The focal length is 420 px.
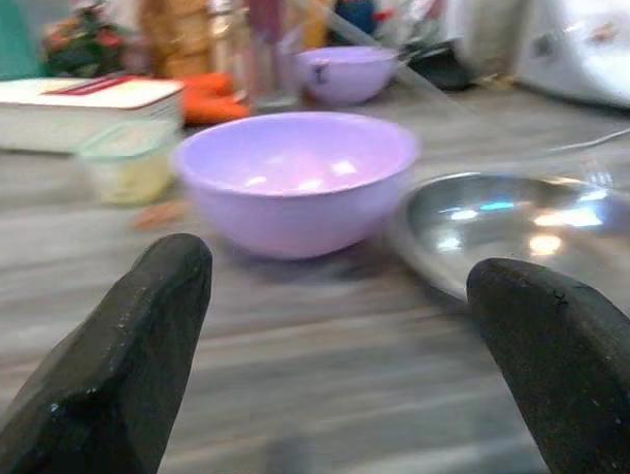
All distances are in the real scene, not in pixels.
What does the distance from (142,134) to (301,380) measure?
10.52 inches

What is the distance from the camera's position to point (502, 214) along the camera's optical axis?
10.42 inches

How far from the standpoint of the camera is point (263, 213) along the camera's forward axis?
0.20 m

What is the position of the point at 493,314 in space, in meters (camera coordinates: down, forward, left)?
(0.017, 0.093, -0.040)

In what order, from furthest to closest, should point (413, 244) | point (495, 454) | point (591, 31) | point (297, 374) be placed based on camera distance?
point (591, 31), point (413, 244), point (297, 374), point (495, 454)

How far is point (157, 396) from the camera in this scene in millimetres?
70

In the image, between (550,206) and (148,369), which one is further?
(550,206)

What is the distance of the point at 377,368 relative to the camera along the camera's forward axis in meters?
0.19

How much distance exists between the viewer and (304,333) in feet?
0.69

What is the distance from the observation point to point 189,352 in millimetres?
86

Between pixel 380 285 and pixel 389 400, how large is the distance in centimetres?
7.4

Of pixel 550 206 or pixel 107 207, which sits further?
pixel 107 207

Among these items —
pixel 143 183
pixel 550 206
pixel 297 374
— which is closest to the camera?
pixel 297 374

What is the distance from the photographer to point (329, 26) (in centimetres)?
65.6

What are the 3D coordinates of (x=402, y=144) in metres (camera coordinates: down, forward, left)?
(-0.056, 0.254, -0.053)

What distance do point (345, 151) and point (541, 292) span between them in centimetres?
22.8

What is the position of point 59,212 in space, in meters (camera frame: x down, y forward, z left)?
(-0.020, 0.336, 0.205)

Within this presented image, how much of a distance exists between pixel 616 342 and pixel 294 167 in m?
0.26

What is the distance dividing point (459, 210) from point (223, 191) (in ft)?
0.49

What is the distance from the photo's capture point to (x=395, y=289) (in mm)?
232

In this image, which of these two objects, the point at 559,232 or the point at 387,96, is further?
the point at 387,96

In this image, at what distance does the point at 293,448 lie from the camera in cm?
15.8

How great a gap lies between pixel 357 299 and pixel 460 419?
3.21 inches
